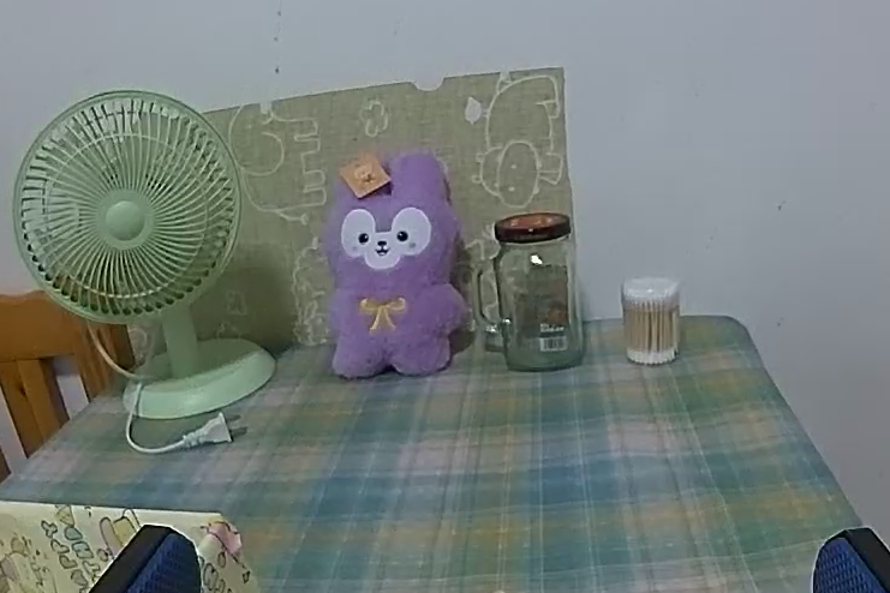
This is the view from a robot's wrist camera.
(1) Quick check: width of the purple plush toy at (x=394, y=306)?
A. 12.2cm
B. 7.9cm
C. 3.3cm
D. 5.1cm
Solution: A.
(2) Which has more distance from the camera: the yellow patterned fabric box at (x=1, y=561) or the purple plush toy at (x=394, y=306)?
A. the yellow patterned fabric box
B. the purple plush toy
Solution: B.
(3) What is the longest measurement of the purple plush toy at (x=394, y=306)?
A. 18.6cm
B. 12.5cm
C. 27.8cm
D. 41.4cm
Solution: A.
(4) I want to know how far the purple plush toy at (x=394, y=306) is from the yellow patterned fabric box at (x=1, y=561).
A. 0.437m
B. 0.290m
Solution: A.
